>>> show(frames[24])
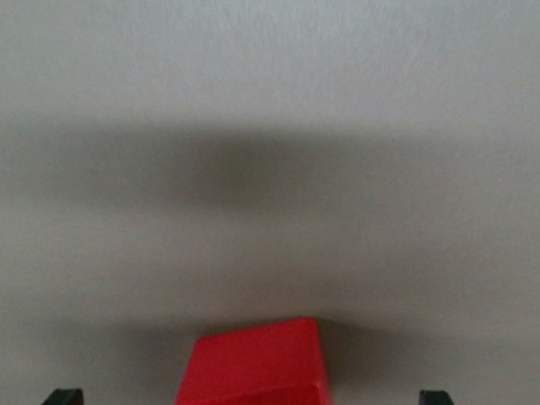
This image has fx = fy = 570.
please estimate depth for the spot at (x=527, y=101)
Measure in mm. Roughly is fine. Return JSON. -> {"value_mm": 204}
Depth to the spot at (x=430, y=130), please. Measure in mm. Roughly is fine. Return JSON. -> {"value_mm": 207}
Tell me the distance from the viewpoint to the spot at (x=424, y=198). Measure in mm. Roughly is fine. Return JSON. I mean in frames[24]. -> {"value_mm": 214}
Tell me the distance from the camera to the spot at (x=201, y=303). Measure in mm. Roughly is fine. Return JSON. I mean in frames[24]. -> {"value_mm": 228}
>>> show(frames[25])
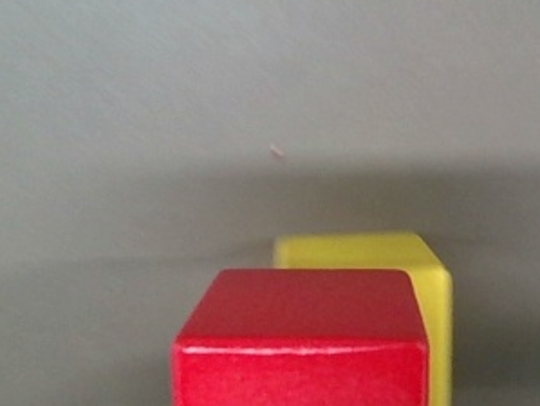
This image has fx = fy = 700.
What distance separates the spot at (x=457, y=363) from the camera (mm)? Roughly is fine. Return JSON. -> {"value_mm": 246}
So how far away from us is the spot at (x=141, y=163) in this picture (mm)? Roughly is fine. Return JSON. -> {"value_mm": 236}
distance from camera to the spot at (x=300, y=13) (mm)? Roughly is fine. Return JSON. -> {"value_mm": 225}
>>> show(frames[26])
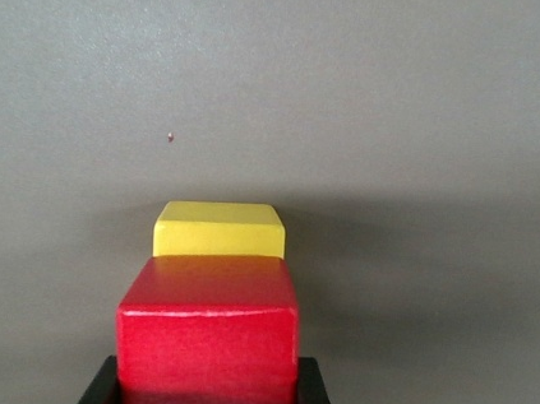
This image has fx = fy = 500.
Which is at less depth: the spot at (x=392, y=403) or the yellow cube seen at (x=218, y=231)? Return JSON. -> {"value": "yellow cube seen at (x=218, y=231)"}
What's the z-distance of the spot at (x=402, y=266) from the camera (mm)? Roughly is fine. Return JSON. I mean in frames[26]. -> {"value_mm": 238}
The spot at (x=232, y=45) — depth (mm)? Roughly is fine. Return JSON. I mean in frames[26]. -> {"value_mm": 213}
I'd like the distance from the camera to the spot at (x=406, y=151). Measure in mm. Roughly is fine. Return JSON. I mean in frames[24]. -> {"value_mm": 210}
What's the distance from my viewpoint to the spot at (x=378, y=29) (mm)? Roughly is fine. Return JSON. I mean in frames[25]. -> {"value_mm": 225}
